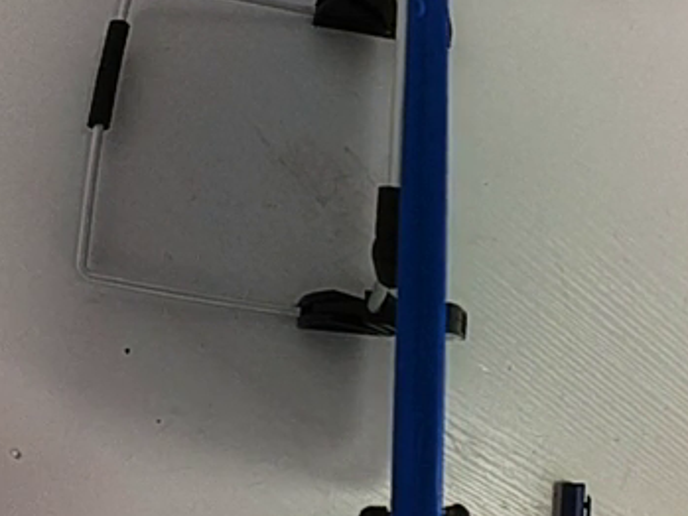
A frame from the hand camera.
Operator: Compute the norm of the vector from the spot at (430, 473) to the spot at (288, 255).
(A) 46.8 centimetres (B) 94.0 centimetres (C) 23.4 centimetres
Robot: (C) 23.4 centimetres
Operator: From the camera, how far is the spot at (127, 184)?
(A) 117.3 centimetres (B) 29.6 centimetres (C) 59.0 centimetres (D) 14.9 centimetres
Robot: (B) 29.6 centimetres
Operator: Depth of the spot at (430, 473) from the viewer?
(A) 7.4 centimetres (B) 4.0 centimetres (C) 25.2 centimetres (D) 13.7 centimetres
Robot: (A) 7.4 centimetres
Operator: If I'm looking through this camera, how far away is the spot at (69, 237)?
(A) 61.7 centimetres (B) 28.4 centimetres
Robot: (B) 28.4 centimetres
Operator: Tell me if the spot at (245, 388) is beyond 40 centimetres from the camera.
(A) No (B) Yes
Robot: (A) No
